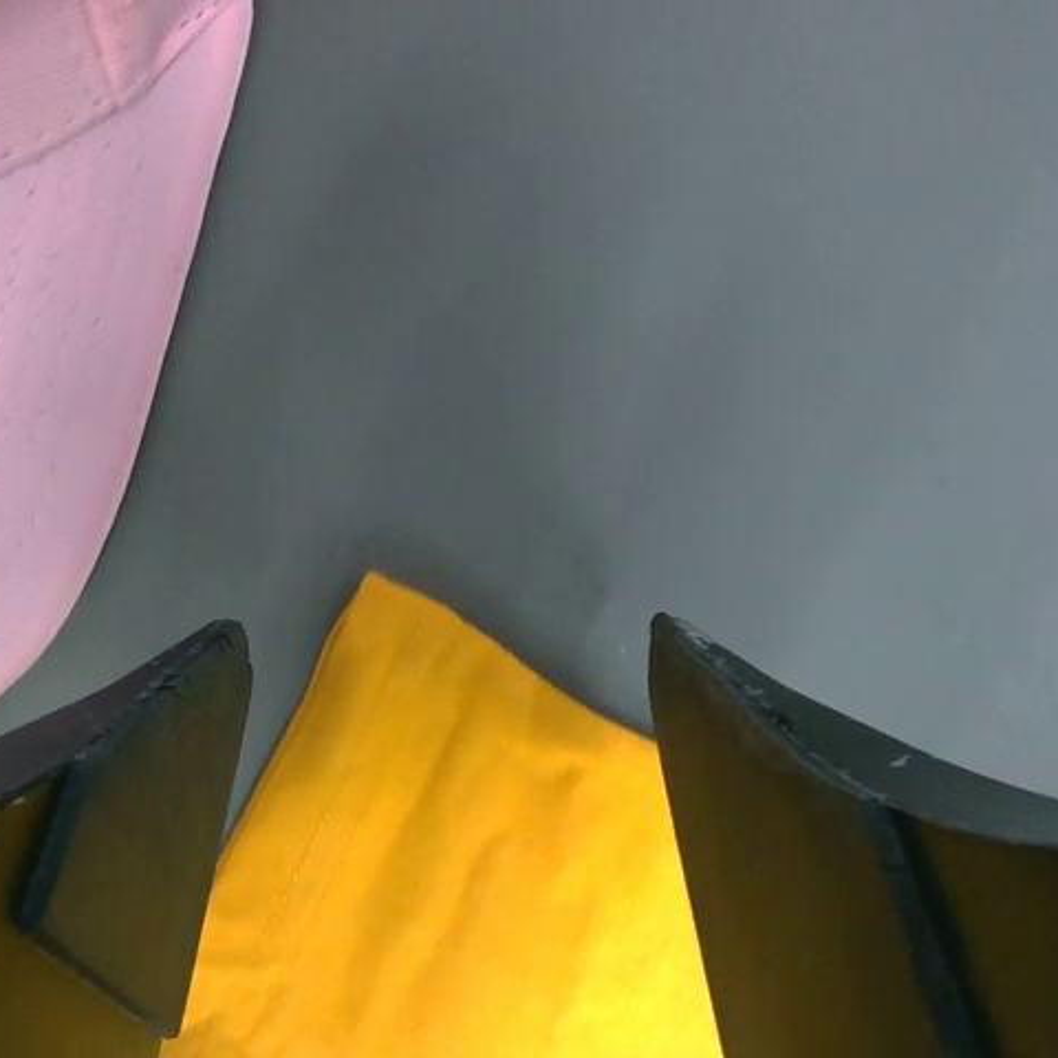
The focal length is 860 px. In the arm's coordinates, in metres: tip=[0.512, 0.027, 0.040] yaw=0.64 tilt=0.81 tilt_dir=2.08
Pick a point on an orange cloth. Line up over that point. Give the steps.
Orange cloth: pixel (450, 876)
Spot straight below the gripper: (435, 628)
Offset right in the image ≈ 0.003 m
Offset up in the image ≈ -0.050 m
Image right, in the arm's axes = (cos(yaw), sin(yaw)) = (cos(0.64), sin(0.64)) = (0.802, 0.597)
Image up, in the arm's axes = (-sin(yaw), cos(yaw)) = (-0.597, 0.802)
Move = offset right × image right + offset up × image up = 0.003 × (0.802, 0.597) + (-0.050) × (-0.597, 0.802) = (0.032, -0.038) m
New position = tip + move = (0.512, 0.027) + (0.032, -0.038) = (0.544, -0.011) m
Distance to move = √(0.032² + (-0.038)²) = 0.050 m
Lined up before moving (within 0.02 m)? 0.050 ≥ 0.02, so no
